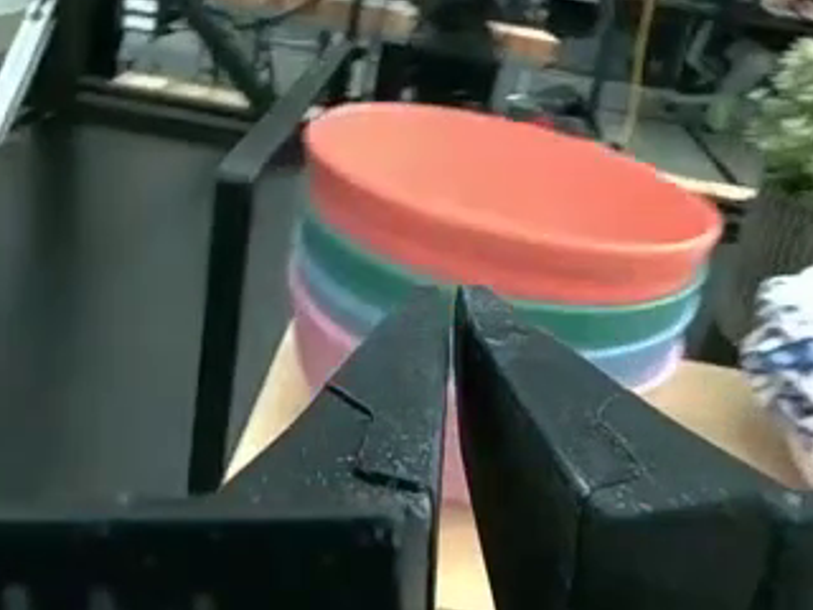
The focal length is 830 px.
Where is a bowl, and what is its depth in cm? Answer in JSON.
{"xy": [506, 176], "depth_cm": 35.3}
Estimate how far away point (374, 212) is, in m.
0.24
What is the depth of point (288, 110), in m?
0.27
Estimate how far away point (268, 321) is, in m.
0.49
